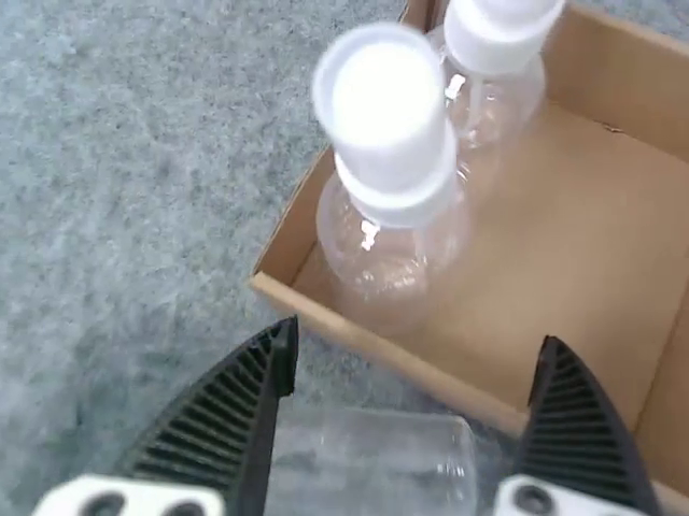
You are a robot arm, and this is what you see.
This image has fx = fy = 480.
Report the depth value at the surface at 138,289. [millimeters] It's about 251 millimeters away.
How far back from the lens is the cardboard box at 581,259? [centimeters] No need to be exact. Roughly 26 centimeters from the viewpoint.
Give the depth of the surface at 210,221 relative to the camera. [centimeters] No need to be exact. Around 26 centimeters.
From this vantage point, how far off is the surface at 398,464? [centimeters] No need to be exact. 22 centimeters, roughly.
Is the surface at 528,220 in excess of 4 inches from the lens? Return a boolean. true
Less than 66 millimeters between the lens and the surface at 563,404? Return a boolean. false
